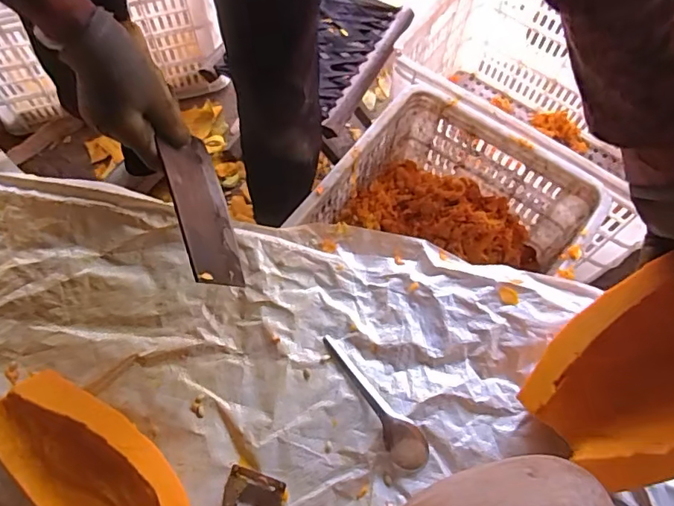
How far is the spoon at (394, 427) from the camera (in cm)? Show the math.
Opposite edges: (331, 337), (409, 471)
Physical size across the line of sight ≈ 16.5 cm
Size in pixels = √((409 − 331)² + (471 − 337)²) = 155 px
Focal length ≈ 510 px
Depth = focal length × physical size / size in pixels = 510 × 16.5 / 155 = 54.3 cm
